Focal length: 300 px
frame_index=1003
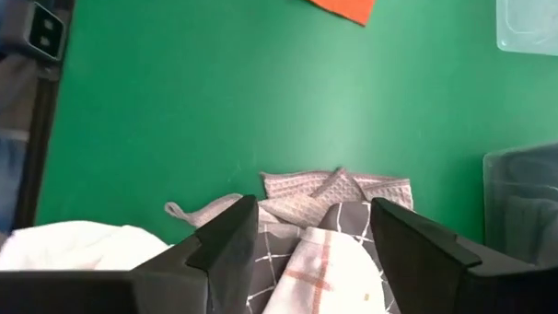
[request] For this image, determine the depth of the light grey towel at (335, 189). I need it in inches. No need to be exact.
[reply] Approx. 13 inches
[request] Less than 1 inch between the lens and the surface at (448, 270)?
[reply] No
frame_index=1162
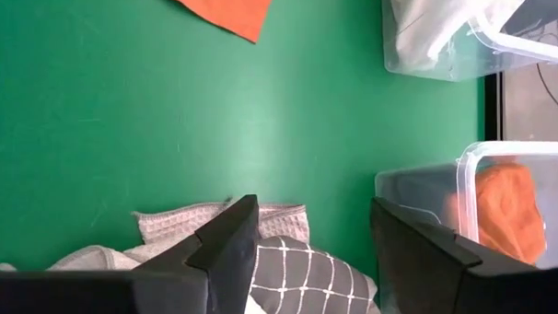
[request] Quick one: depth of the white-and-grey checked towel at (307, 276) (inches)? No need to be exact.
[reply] Approx. 11 inches
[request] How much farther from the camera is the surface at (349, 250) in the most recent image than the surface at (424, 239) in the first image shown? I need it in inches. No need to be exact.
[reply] 12 inches
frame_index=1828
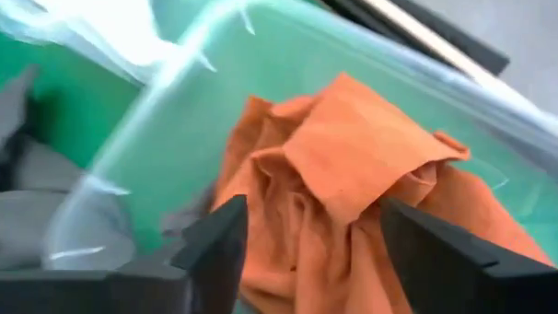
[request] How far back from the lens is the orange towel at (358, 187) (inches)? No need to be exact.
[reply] Approx. 5 inches
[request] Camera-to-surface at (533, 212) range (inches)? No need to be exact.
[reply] Approx. 10 inches
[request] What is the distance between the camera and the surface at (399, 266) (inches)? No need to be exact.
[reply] Approx. 4 inches
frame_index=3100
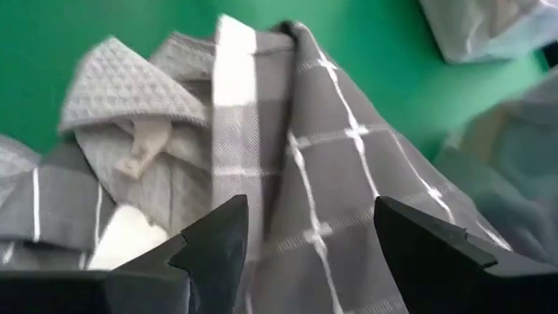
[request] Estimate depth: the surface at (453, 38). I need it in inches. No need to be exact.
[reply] Approx. 12 inches
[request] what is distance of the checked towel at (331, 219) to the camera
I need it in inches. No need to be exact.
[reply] Approx. 5 inches
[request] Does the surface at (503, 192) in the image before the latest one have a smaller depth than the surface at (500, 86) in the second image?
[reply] Yes
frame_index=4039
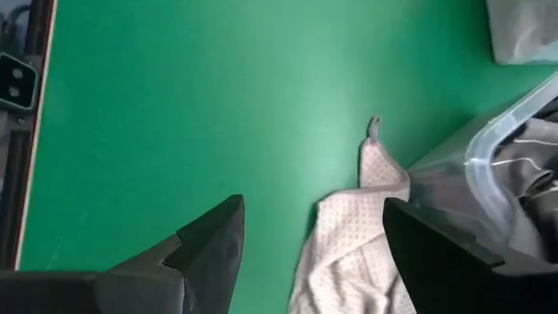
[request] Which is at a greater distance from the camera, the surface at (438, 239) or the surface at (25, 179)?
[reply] The surface at (25, 179)
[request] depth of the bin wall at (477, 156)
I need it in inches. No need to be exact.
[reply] Approx. 8 inches
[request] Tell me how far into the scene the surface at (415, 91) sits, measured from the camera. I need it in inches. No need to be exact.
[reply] Approx. 14 inches
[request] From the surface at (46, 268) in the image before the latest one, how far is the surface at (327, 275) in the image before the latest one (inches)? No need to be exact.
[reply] Approx. 5 inches
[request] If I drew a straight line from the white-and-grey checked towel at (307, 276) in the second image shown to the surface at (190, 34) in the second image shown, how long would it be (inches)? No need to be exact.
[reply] Approx. 11 inches
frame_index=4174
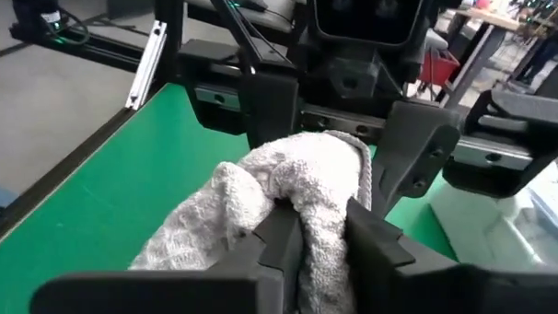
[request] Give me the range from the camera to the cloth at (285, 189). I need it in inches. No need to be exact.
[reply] Approx. 4 inches
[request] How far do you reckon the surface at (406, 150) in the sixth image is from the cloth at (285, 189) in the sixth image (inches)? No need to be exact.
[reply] Approx. 3 inches
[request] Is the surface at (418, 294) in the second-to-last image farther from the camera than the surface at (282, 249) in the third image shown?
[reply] No
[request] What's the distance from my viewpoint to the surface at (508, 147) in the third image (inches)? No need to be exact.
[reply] Approx. 11 inches
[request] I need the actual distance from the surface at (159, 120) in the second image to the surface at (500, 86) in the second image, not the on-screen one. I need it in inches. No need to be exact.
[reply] Approx. 20 inches
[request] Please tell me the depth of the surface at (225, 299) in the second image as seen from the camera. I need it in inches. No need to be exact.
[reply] Approx. 3 inches
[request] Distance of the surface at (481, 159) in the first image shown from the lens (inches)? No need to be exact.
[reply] Approx. 15 inches
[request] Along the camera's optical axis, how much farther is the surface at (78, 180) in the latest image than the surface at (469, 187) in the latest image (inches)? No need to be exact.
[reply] Approx. 7 inches
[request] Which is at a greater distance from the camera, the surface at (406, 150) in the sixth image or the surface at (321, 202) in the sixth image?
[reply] The surface at (406, 150) in the sixth image
